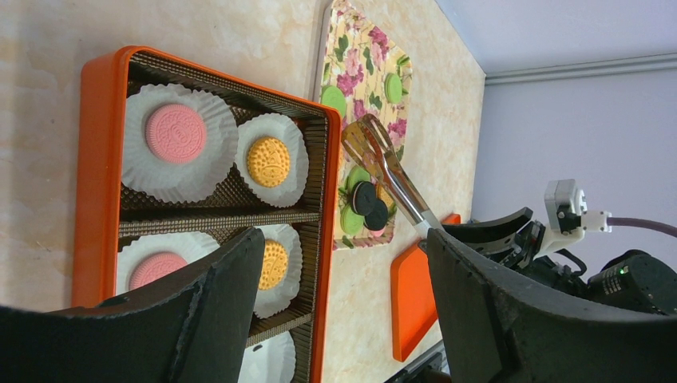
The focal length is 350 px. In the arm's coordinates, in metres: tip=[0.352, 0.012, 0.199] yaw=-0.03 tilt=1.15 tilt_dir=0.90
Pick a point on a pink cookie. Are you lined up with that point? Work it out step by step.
Pink cookie: pixel (175, 127)
Where the gripper would land if it went straight down: (165, 211)
Offset right in the image ≈ 0.011 m
Offset up in the image ≈ 0.061 m
Image right, in the arm's axes = (cos(yaw), sin(yaw)) = (cos(-0.03), sin(-0.03)) = (1.000, -0.030)
Image up, in the arm's axes = (-sin(yaw), cos(yaw)) = (0.030, 1.000)
Move = offset right · image right + offset up · image up = 0.011 · (1.000, -0.030) + 0.061 · (0.030, 1.000) = (0.013, 0.061) m
New position = tip + move = (0.352, 0.012) + (0.013, 0.061) = (0.365, 0.073) m
Distance to move = √(0.013² + 0.061²) = 0.062 m
Lined up (within 0.02 m)? 0.062 ≥ 0.02, so no
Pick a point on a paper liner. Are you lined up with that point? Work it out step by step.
Paper liner: pixel (177, 183)
Where the gripper would land if it went straight down: (165, 211)
Offset right in the image ≈ 0.016 m
Offset up in the image ≈ 0.020 m
Image right, in the arm's axes = (cos(yaw), sin(yaw)) = (cos(-0.03), sin(-0.03)) = (1.000, -0.030)
Image up, in the arm's axes = (-sin(yaw), cos(yaw)) = (0.030, 1.000)
Move = offset right · image right + offset up · image up = 0.016 · (1.000, -0.030) + 0.020 · (0.030, 1.000) = (0.017, 0.020) m
New position = tip + move = (0.352, 0.012) + (0.017, 0.020) = (0.369, 0.032) m
Distance to move = √(0.017² + 0.020²) = 0.026 m
Lined up (within 0.02 m)? 0.026 ≥ 0.02, so no
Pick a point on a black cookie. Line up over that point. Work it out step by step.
Black cookie: pixel (362, 199)
Where the gripper would land if it went straight down: (165, 211)
Offset right in the image ≈ 0.260 m
Offset up in the image ≈ -0.006 m, after correcting for the viewing angle (in raw pixels, the point is above the landing spot)
Image right, in the arm's axes = (cos(yaw), sin(yaw)) = (cos(-0.03), sin(-0.03)) = (1.000, -0.030)
Image up, in the arm's axes = (-sin(yaw), cos(yaw)) = (0.030, 1.000)
Move = offset right · image right + offset up · image up = 0.260 · (1.000, -0.030) + (-0.006) · (0.030, 1.000) = (0.260, -0.014) m
New position = tip + move = (0.352, 0.012) + (0.260, -0.014) = (0.612, -0.002) m
Distance to move = √(0.260² + (-0.014)²) = 0.260 m
Lined up before moving (within 0.02 m)? 0.260 ≥ 0.02, so no
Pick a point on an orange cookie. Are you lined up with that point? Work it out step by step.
Orange cookie: pixel (269, 161)
Where the gripper would land if it went straight down: (165, 211)
Offset right in the image ≈ 0.102 m
Offset up in the image ≈ 0.039 m
Image right, in the arm's axes = (cos(yaw), sin(yaw)) = (cos(-0.03), sin(-0.03)) = (1.000, -0.030)
Image up, in the arm's axes = (-sin(yaw), cos(yaw)) = (0.030, 1.000)
Move = offset right · image right + offset up · image up = 0.102 · (1.000, -0.030) + 0.039 · (0.030, 1.000) = (0.103, 0.036) m
New position = tip + move = (0.352, 0.012) + (0.103, 0.036) = (0.455, 0.048) m
Distance to move = √(0.103² + 0.036²) = 0.109 m
Lined up (within 0.02 m)? 0.109 ≥ 0.02, so no
